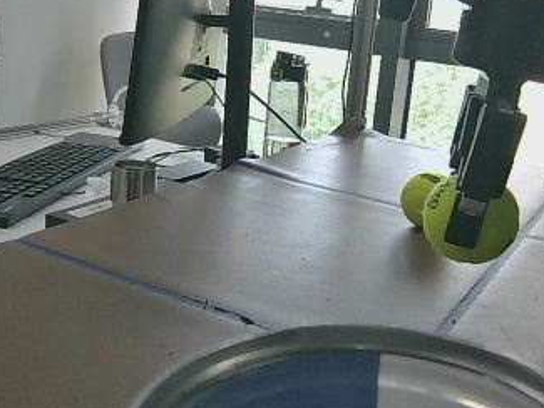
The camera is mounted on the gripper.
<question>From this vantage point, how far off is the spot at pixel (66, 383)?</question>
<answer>about 52.1cm</answer>
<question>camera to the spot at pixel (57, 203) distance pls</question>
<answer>about 118.8cm</answer>
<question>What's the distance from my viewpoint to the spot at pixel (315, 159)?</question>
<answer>about 117.4cm</answer>
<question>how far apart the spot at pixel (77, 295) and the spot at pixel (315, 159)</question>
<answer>about 58.4cm</answer>
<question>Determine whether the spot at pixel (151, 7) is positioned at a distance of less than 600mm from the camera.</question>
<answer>no</answer>
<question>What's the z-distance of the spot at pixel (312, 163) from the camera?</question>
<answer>about 115.1cm</answer>
